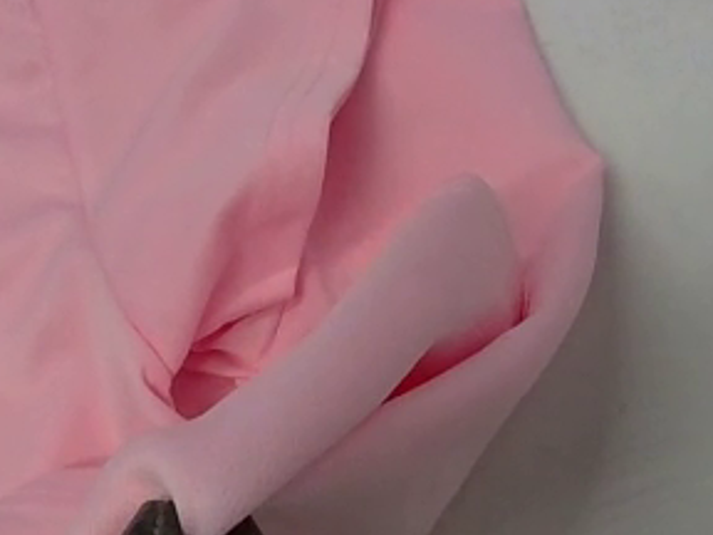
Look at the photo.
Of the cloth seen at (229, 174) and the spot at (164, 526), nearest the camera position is the spot at (164, 526).
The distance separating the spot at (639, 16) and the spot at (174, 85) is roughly 14.4 centimeters.
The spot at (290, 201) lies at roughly 29.4 centimeters from the camera.
